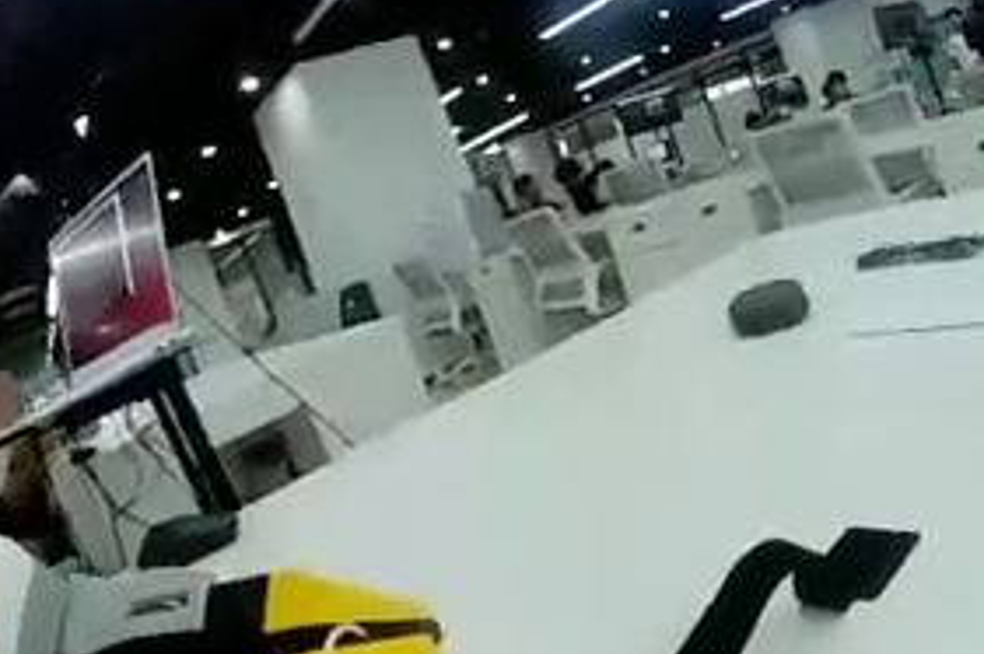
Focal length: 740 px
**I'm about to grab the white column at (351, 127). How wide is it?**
Looks like 1.239 m.

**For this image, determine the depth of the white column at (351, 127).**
Roughly 4.583 m from the viewpoint.

